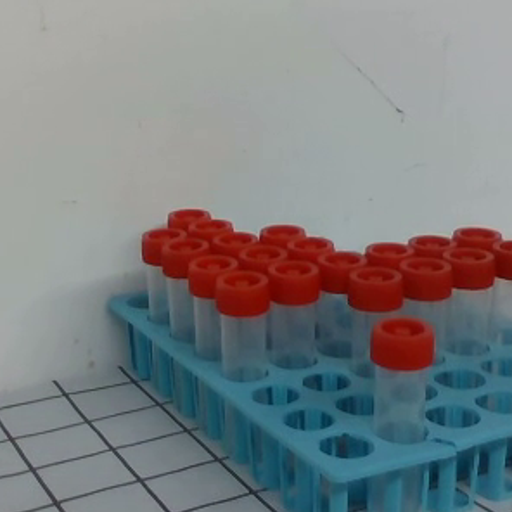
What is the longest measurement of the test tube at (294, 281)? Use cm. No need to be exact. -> 6 centimetres.
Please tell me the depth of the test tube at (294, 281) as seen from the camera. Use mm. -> 571 millimetres.
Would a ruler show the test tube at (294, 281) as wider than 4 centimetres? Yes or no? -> No.
